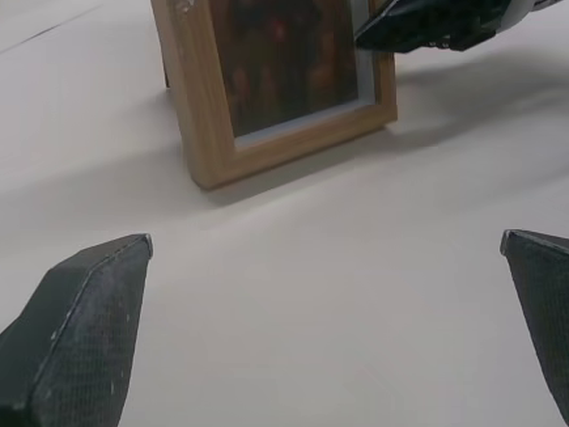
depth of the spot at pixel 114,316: 79 mm.
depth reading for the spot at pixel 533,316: 92 mm.
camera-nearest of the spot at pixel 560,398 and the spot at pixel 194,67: The spot at pixel 560,398.
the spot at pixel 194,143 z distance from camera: 230 mm.
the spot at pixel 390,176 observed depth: 264 mm.
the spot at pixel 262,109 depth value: 242 mm.
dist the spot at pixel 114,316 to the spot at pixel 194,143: 159 mm.
